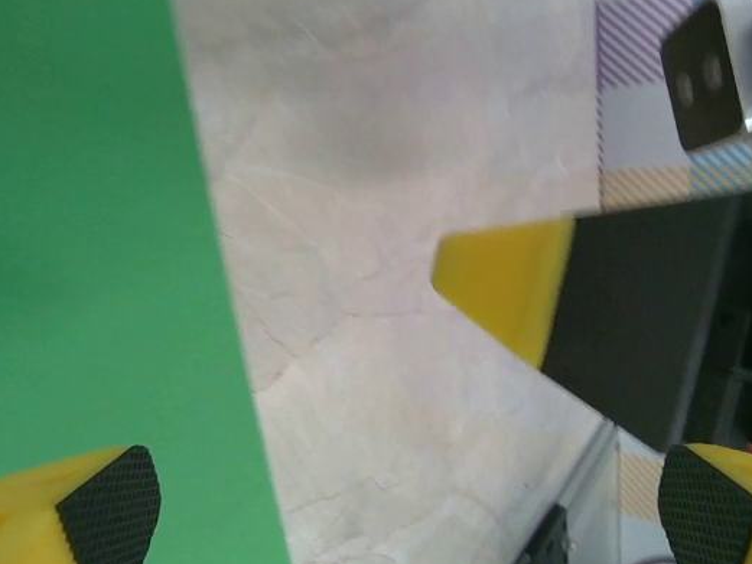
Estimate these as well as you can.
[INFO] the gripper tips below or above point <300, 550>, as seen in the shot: above
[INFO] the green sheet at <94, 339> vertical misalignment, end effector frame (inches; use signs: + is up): -0.8
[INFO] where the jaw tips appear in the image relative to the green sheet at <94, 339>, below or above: below
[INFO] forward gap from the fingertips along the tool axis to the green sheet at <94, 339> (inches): 2.8
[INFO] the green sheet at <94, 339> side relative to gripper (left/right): left
